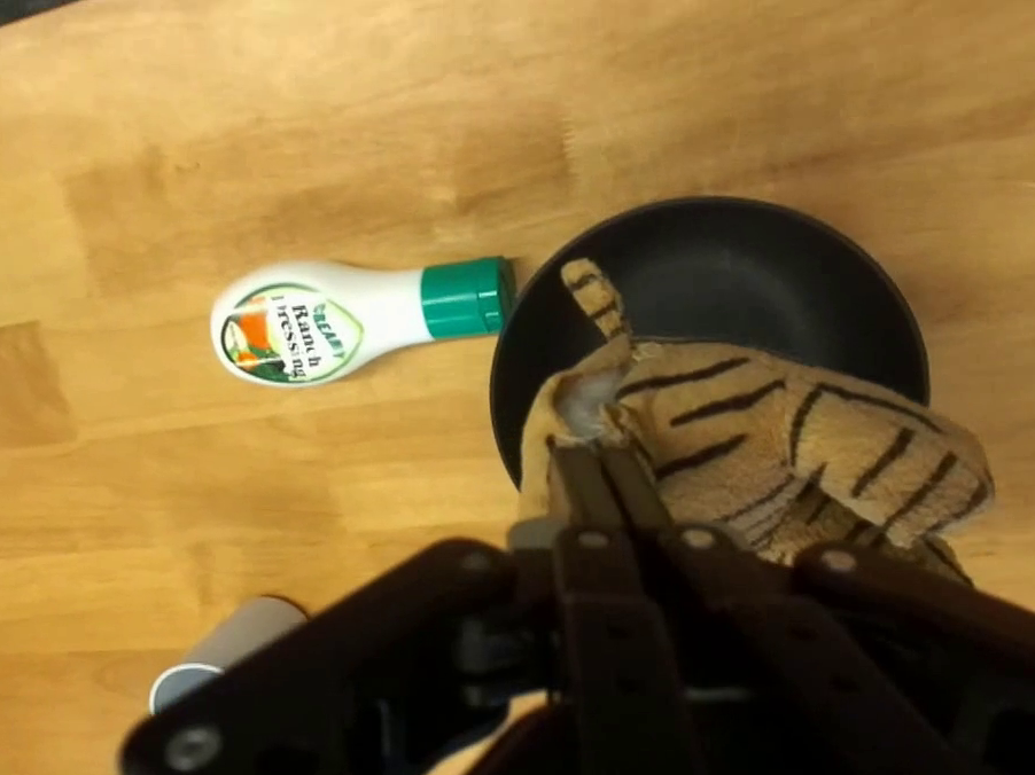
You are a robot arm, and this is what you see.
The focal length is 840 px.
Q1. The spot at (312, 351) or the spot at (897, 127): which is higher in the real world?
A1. The spot at (312, 351).

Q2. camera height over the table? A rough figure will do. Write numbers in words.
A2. Sixteen inches.

